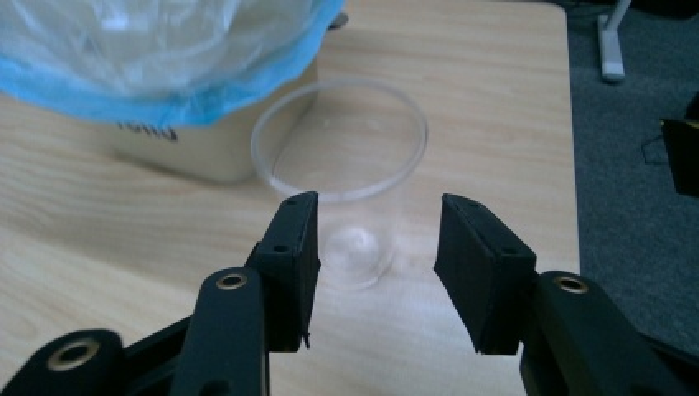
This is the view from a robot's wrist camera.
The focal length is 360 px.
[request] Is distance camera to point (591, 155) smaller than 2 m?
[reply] yes
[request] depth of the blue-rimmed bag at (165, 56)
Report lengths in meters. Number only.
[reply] 0.152
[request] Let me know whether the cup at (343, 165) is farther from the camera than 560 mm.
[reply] no
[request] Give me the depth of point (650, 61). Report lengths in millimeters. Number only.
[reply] 1397
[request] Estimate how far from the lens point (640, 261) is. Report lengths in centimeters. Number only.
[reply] 88.1
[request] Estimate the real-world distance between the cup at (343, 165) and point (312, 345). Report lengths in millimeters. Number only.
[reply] 126
